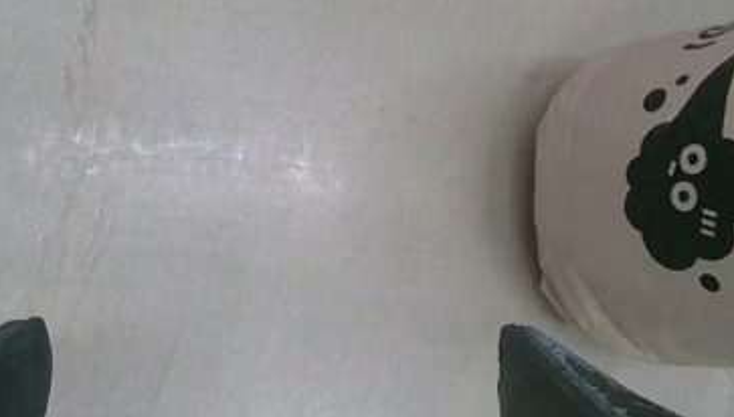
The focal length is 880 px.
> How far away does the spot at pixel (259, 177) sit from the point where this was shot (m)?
roughly 0.273 m
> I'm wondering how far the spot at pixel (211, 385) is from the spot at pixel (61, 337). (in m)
roughly 0.048 m
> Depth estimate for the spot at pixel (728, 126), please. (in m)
roughly 0.233 m
